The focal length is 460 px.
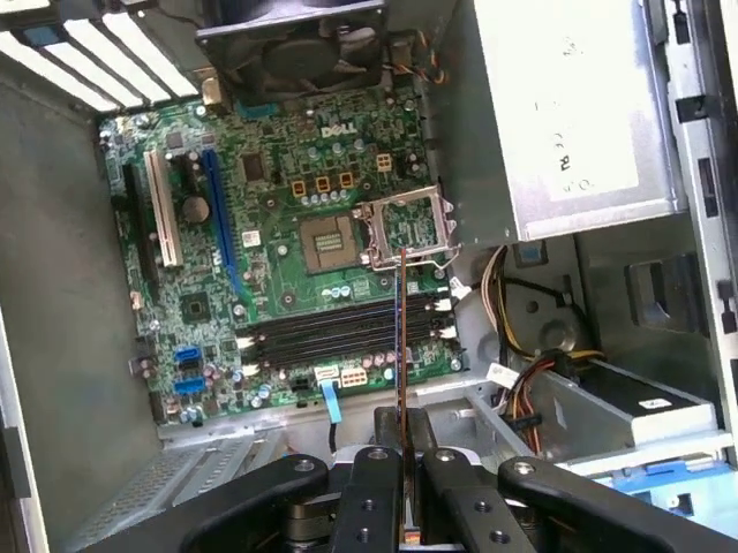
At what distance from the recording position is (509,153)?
21.0 centimetres

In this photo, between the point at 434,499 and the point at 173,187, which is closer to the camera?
the point at 434,499

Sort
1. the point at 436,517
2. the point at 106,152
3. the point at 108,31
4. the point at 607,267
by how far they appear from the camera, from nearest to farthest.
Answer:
the point at 436,517 → the point at 108,31 → the point at 607,267 → the point at 106,152

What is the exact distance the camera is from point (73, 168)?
0.311m

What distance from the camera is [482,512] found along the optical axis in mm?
86

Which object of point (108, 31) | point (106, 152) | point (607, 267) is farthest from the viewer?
point (106, 152)

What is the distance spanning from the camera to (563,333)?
0.366 meters

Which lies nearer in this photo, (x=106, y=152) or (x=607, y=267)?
(x=607, y=267)

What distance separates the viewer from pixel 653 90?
0.210m

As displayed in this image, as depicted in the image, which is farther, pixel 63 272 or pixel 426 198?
pixel 426 198

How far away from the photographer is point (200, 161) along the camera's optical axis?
342 millimetres

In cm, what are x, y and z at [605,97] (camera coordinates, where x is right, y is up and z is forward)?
(11.0, 8.6, 21.0)

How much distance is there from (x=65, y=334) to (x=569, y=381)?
1.019 ft

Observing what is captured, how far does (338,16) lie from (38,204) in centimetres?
20.9

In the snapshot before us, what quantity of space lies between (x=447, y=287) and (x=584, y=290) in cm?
11.3

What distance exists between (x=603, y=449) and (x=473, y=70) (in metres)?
0.212

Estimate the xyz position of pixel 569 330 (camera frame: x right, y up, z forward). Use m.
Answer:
(0.160, -0.039, 0.366)

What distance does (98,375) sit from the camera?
11.70 inches

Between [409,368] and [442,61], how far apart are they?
8.54 inches

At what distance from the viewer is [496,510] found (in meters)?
0.086

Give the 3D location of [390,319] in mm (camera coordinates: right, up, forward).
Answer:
(15, -29, 346)

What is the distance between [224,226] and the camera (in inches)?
13.34

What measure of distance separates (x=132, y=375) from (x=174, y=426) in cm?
5.5
